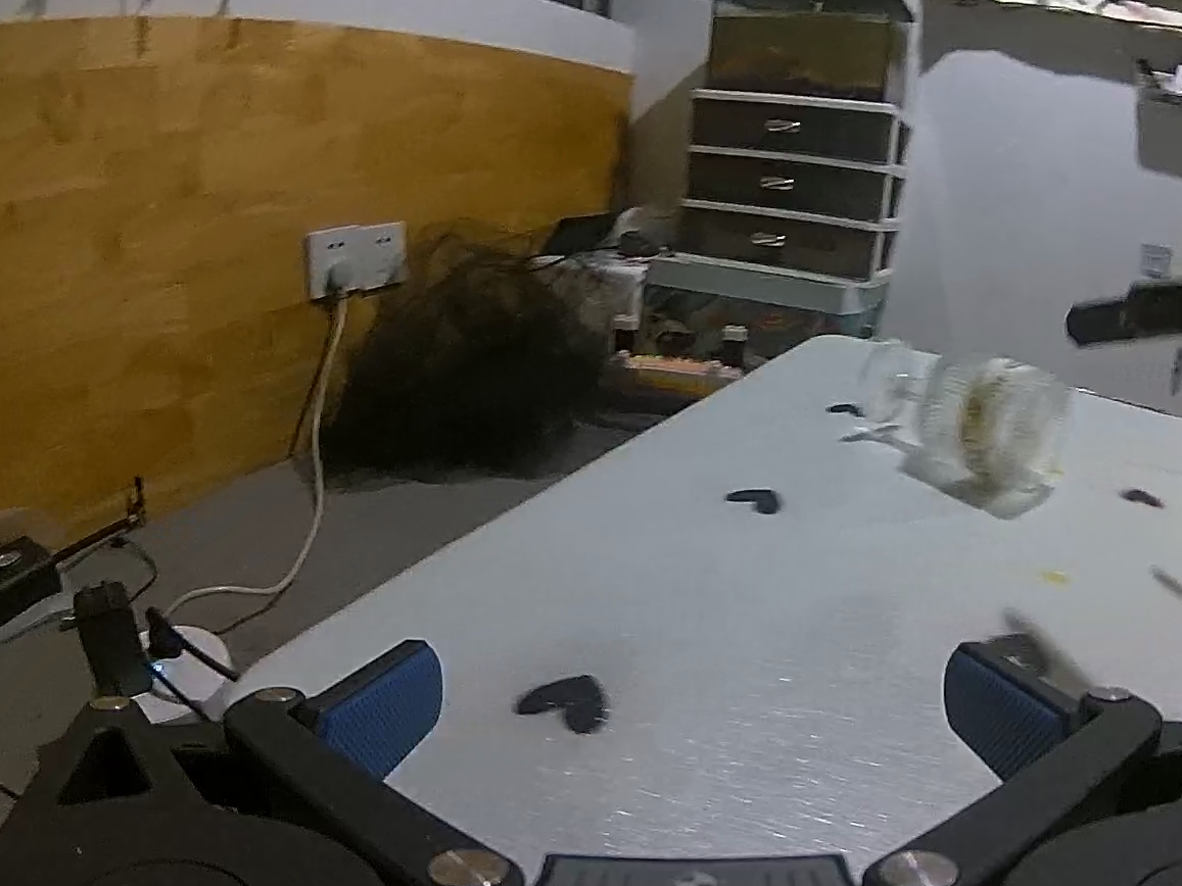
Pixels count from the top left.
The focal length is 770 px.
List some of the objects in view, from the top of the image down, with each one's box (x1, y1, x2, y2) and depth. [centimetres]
1. black drawer cabinet: [692, 92, 896, 165], 106.1 cm
2. black drawer cabinet: [688, 150, 888, 223], 110.1 cm
3. black drawer cabinet: [678, 204, 888, 282], 113.4 cm
4. white wall socket: [305, 222, 408, 300], 91.1 cm
5. small dark bottle: [612, 314, 640, 356], 115.7 cm
6. small dark bottle: [719, 325, 748, 372], 112.5 cm
7. clear plastic jar: [915, 358, 1071, 490], 41.1 cm

